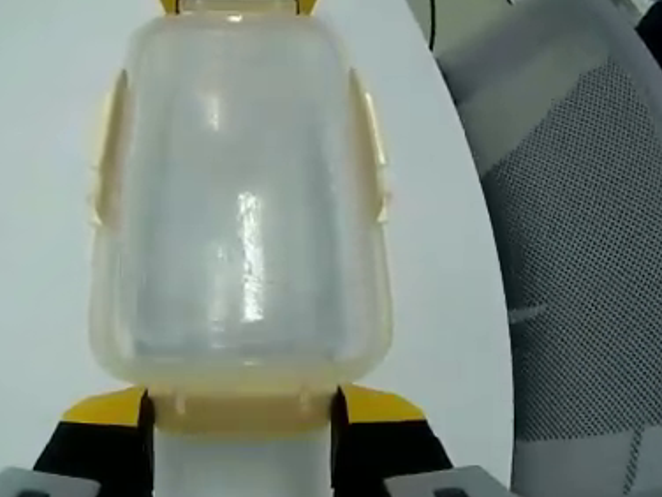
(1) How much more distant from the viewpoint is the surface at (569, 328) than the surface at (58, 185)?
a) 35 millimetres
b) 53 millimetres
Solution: b) 53 millimetres
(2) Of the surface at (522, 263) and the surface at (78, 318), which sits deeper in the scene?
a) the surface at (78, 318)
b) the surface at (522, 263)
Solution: b) the surface at (522, 263)
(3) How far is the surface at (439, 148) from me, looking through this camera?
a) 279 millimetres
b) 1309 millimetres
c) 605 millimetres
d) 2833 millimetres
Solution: a) 279 millimetres
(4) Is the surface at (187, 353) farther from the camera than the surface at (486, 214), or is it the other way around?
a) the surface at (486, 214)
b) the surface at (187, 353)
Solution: a) the surface at (486, 214)
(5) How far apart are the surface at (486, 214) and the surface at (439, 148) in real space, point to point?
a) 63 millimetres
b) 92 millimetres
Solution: a) 63 millimetres
